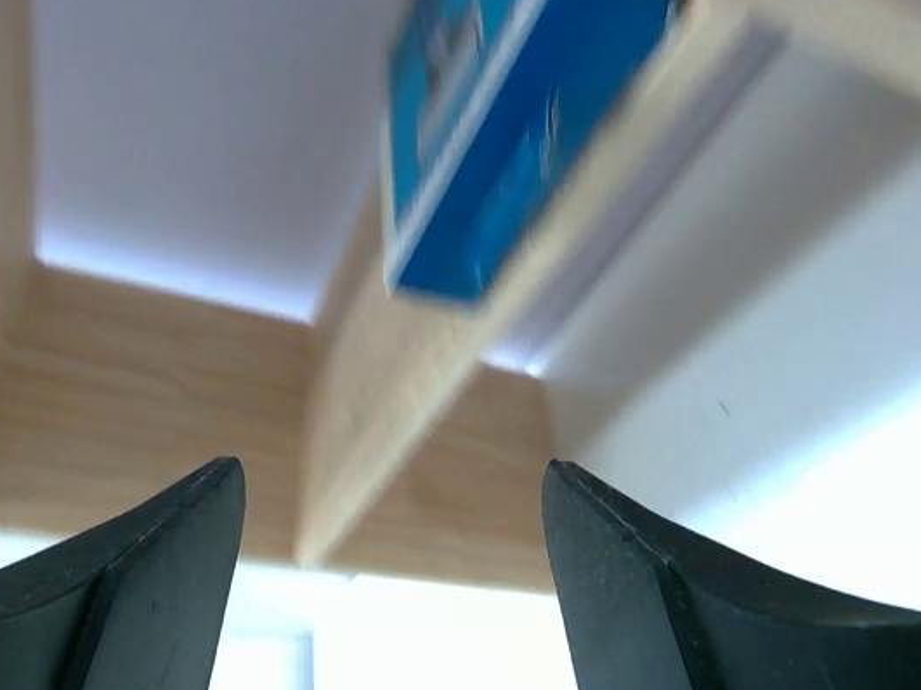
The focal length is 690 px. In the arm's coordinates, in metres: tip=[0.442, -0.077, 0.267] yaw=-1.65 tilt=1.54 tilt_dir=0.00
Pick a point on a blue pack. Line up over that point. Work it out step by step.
Blue pack: pixel (514, 56)
Spot straight below the gripper: right of the image
Gap right in the image ≈ 0.050 m, ignoring height (the point only appears left of the landing spot because of the viewpoint)
Gap up in the image ≈ 0.091 m
Image right, in the arm's axes = (cos(yaw), sin(yaw)) = (cos(-1.65), sin(-1.65)) = (-0.079, -0.997)
Image up, in the arm's axes = (-sin(yaw), cos(yaw)) = (0.997, -0.079)
Move = gap right * image right + gap up * image up = 0.050 * (-0.079, -0.997) + 0.091 * (0.997, -0.079) = (0.087, -0.057) m
New position = tip + move = (0.442, -0.077) + (0.087, -0.057) = (0.529, -0.134) m
Distance to move = sqrt(0.087^2 + (-0.057)^2) = 0.104 m
Lined up before the move (within 0.02 m)? 0.104 >= 0.02, so no
